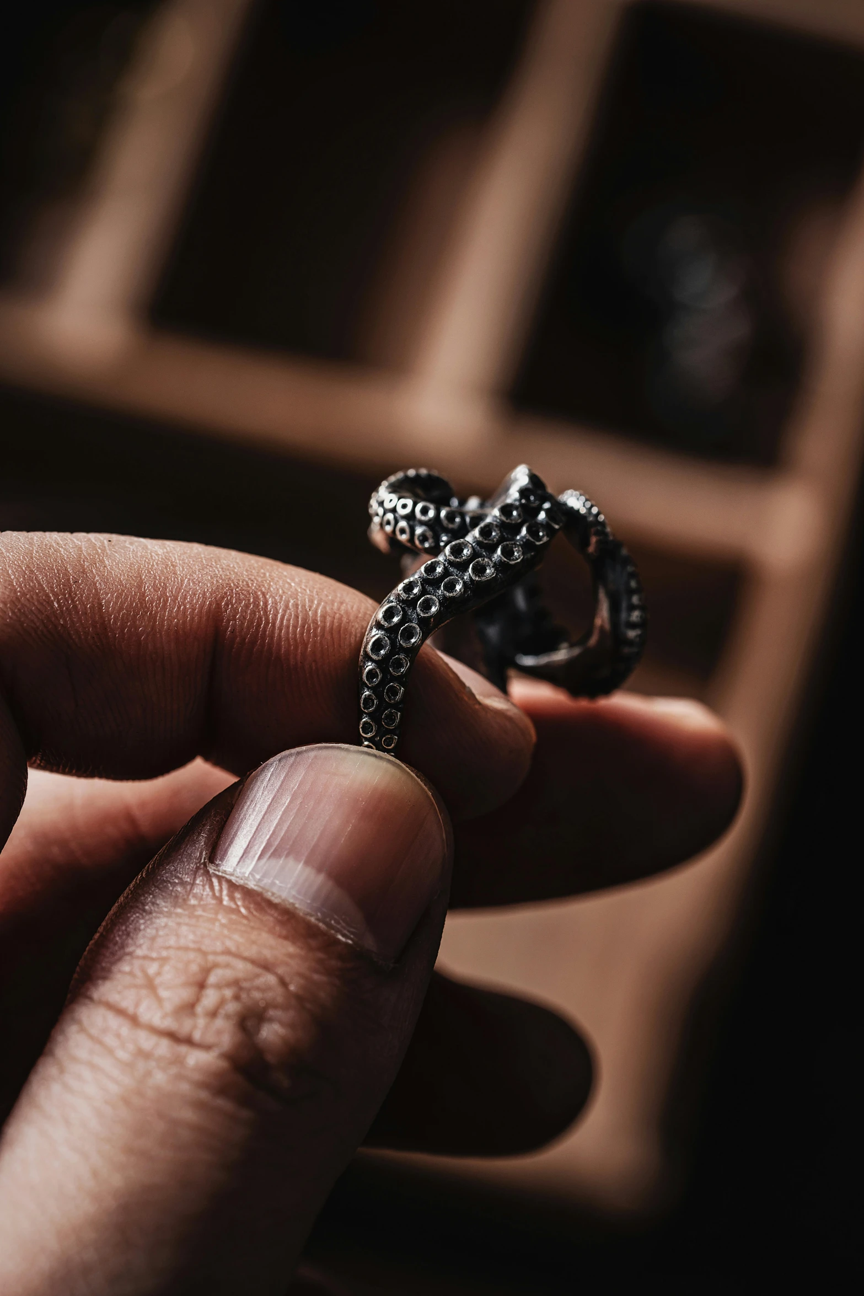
Query: The spot at (192, 1085) and the spot at (42, 950): which of them is farther from the lens?
Result: spot at (42, 950)
Query: Say the depth of the spot at (134, 1097). In cm, please.
Result: 7.6
Query: The spot at (134, 1097) from the octopus tentacle ring at (492, 590), distance (cm)?
Result: 4.5
Query: Quick one: depth of the octopus tentacle ring at (492, 590) (cm)?
Result: 9.5
Query: Camera distance of the spot at (156, 962) (cm)?
Result: 8.0
